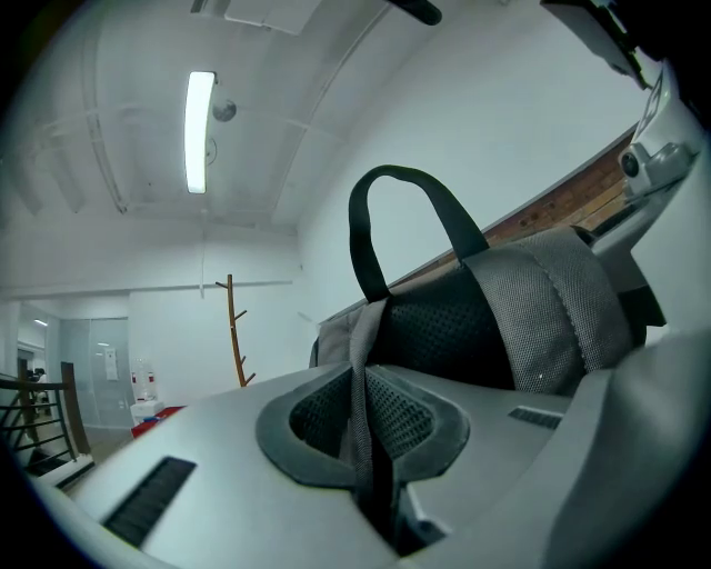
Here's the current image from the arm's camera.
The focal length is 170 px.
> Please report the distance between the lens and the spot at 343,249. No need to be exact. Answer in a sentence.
It's roughly 1.7 m from the lens.
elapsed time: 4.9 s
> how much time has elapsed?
4.9 seconds have elapsed.
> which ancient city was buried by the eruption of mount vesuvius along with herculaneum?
pompeii
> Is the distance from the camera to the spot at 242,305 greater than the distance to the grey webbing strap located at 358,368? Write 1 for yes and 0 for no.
1
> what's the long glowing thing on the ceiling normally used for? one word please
lighting
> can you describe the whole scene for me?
a grey and black bag with a loop handle sits right behind a pale gripper in a white-walled room. a long light glows on the ceiling, and a thin wooden pole with short branches stands further back. on the left there's a dark railing and a glass-looking partition.
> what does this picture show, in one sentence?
it's a fisheye view past a pale gripper towards a grey and black bag in a white-walled indoor space.
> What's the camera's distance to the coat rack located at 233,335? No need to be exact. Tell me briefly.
About 0.9 m.
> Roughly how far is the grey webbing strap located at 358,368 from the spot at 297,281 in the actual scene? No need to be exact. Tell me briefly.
2.6 m or so.
